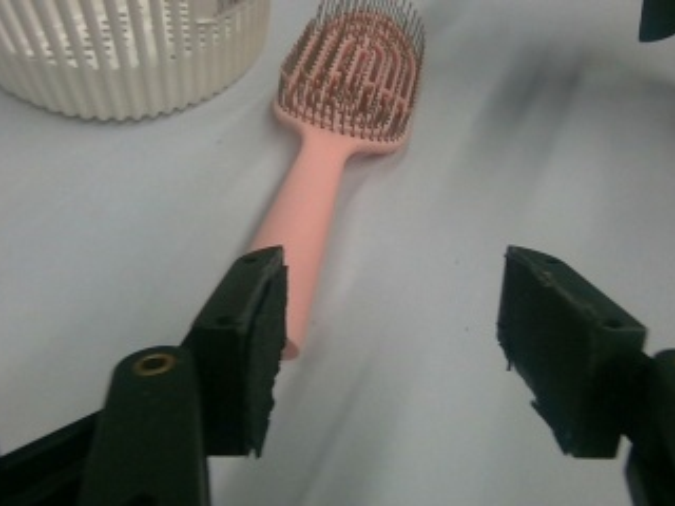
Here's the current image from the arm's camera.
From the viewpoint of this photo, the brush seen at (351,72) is 0.255 m away.
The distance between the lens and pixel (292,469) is 0.150 m.
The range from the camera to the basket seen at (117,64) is 0.193 m.
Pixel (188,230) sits 0.197 m from the camera.
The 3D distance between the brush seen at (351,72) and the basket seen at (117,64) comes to 0.119 m.
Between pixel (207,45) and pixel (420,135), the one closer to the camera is pixel (207,45).
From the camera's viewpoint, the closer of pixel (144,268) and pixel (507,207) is pixel (144,268).
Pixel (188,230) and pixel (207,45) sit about 0.086 m from each other.
